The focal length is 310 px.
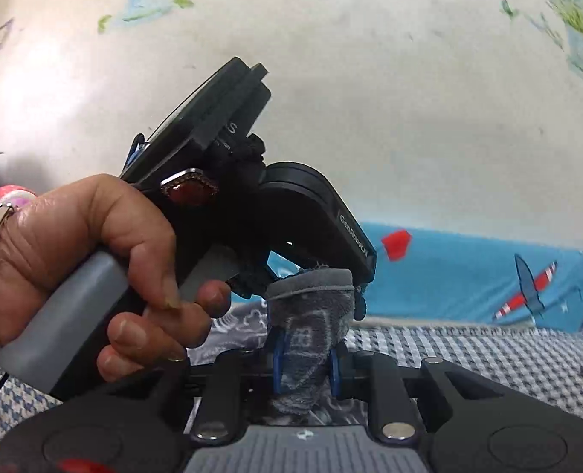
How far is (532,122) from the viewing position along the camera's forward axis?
22.13 inches

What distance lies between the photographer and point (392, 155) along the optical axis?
0.62 m

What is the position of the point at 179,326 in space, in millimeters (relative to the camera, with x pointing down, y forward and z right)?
(37, 123, -47)

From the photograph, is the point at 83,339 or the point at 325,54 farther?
the point at 325,54

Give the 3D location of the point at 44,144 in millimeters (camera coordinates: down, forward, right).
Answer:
(-286, 690, -720)

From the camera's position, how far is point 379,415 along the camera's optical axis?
58 mm

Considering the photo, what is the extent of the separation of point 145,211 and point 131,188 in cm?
1.2

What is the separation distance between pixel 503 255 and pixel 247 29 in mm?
726

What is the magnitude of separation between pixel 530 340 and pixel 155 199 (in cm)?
63.2

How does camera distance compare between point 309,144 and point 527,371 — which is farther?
point 309,144

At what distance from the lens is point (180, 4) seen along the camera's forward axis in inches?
23.56

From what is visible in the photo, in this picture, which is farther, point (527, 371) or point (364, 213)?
point (364, 213)

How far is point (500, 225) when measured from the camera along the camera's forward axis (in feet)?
1.98

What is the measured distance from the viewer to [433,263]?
54.0 cm

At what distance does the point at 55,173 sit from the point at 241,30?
0.62 meters

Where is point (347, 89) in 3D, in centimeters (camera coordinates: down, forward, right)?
(-30.8, 60.5, 11.3)

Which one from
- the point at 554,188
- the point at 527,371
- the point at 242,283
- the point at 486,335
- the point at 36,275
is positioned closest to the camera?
the point at 36,275

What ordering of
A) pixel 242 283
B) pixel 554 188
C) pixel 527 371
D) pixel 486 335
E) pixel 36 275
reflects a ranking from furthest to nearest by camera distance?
pixel 554 188 > pixel 486 335 > pixel 527 371 > pixel 242 283 > pixel 36 275

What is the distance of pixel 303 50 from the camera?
0.60m

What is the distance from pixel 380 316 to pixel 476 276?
0.685 ft

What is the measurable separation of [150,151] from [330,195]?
7.5 centimetres

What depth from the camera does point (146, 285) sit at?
0.349 feet

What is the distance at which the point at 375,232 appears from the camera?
0.57m
